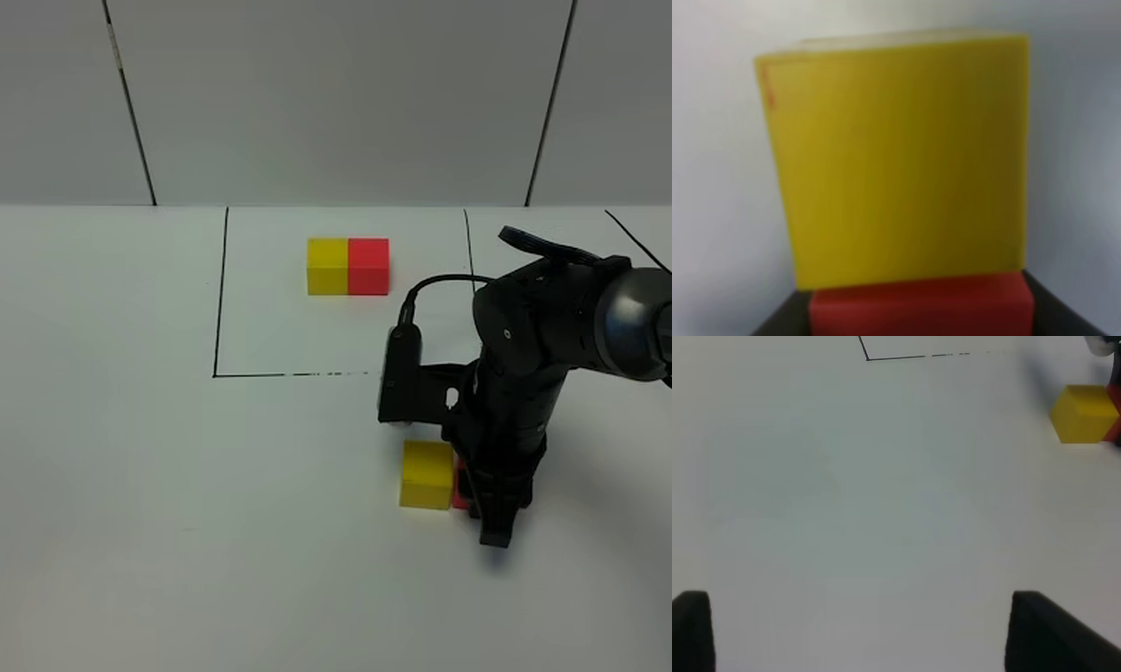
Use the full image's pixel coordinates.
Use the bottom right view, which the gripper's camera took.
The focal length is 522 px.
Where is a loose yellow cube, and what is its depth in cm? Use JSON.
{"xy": [1085, 412], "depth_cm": 44.7}
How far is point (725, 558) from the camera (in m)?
0.36
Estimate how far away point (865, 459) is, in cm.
43.3
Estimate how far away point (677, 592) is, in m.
0.35
